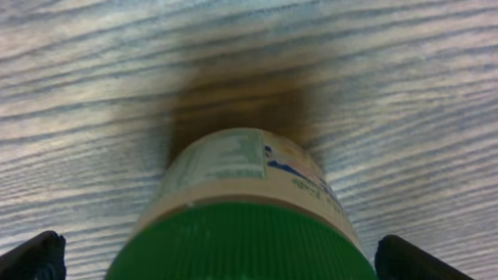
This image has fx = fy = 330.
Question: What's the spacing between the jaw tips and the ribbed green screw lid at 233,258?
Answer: The fingertips are 1.5 inches from the ribbed green screw lid at 233,258.

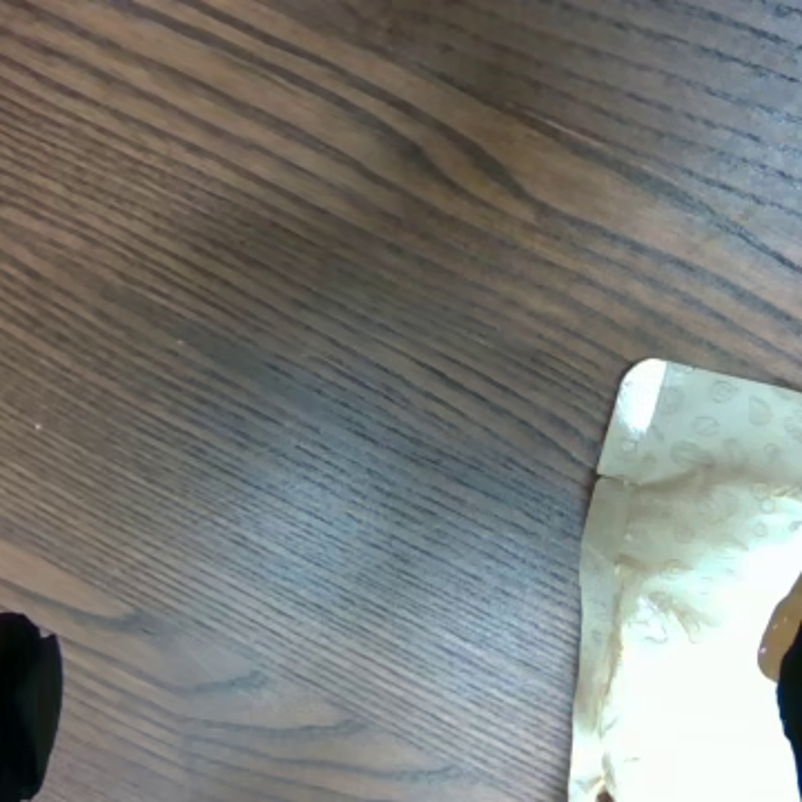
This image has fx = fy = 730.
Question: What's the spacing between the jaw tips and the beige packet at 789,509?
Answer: The fingertips are 3.8 inches from the beige packet at 789,509.

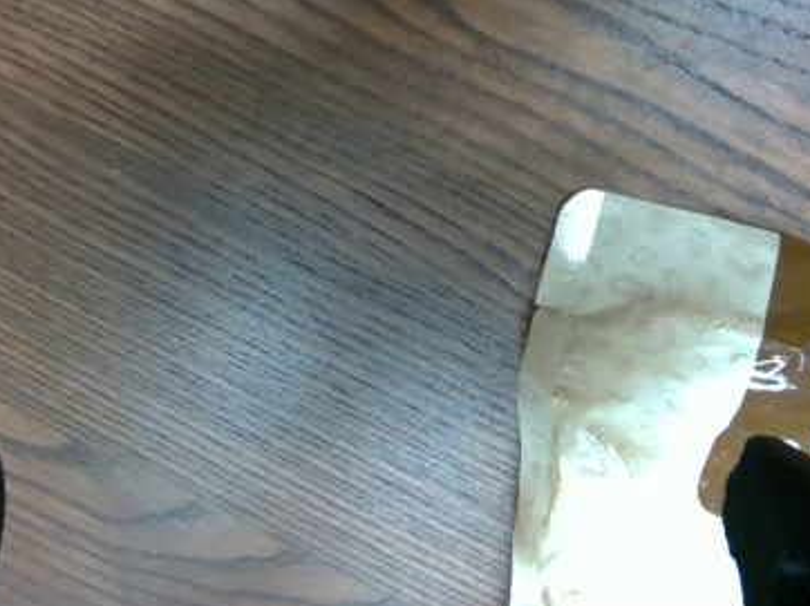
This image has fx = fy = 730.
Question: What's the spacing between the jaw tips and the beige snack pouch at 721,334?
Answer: The fingertips are 4.2 inches from the beige snack pouch at 721,334.

